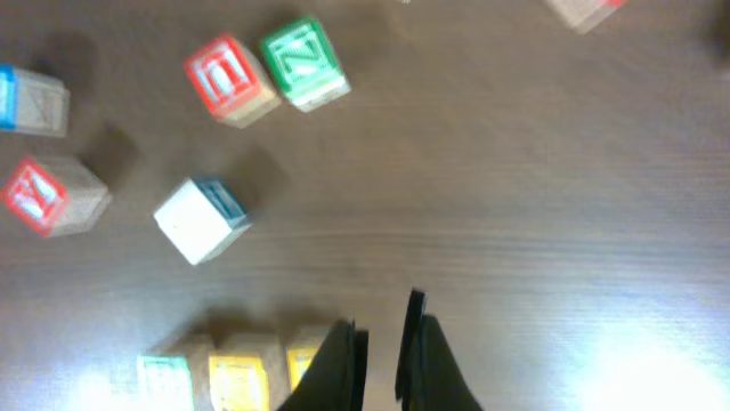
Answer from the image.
<question>So how far away from us is the spot at <627, 51> in this picture? (in centimetres) A rough figure will do.</question>
<answer>20</answer>
<question>So how far away from us is the spot at <245, 35> in this picture? (in centimetres) A rough figure will do.</question>
<answer>21</answer>
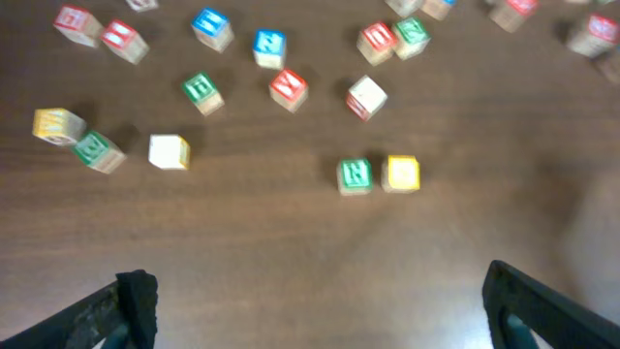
<question>So how far away from us is the spot at <313, 201> in this picture? (in centimetres) A rough figure will do.</question>
<answer>36</answer>
<question>So how far away from us is the spot at <560, 218> in this picture? (in centimetres) A rough figure will do.</question>
<answer>36</answer>
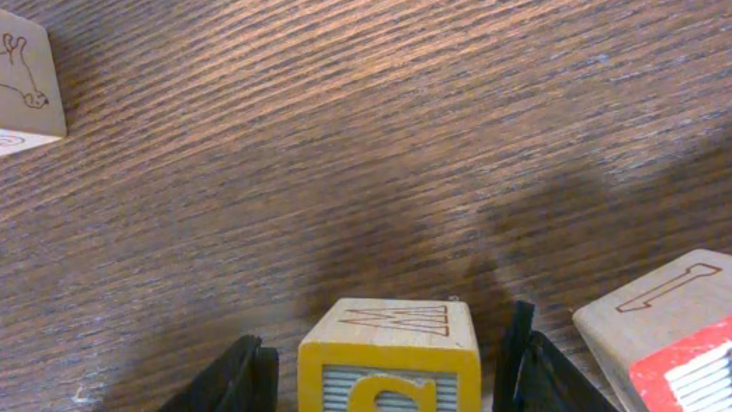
<question>So how far away from us is the spot at <522, 400> in this picture? (in centimetres) A rough figure will do.</question>
<answer>9</answer>
<question>So how far away from us is the spot at <215, 76> in this picture? (in centimetres) A rough figure will do.</question>
<answer>11</answer>
